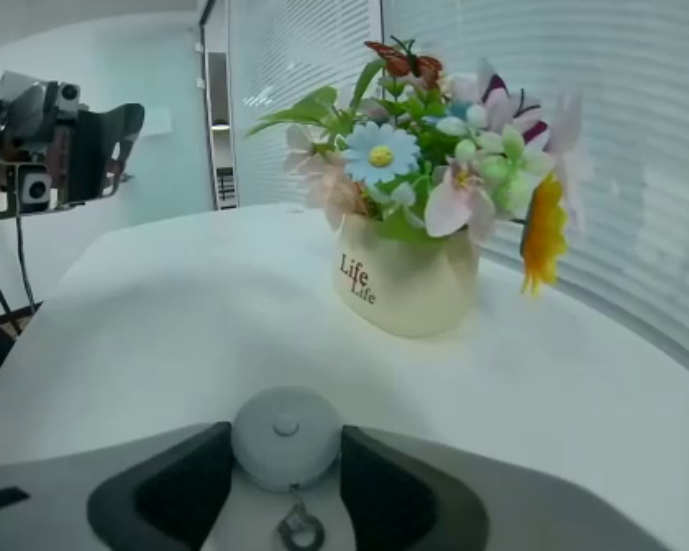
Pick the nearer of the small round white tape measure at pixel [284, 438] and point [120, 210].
the small round white tape measure at pixel [284, 438]
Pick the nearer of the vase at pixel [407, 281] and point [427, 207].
point [427, 207]
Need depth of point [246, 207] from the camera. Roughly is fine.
71 centimetres
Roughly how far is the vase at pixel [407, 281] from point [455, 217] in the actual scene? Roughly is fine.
6 centimetres
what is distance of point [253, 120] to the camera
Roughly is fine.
98 centimetres
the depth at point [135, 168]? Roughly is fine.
137 centimetres
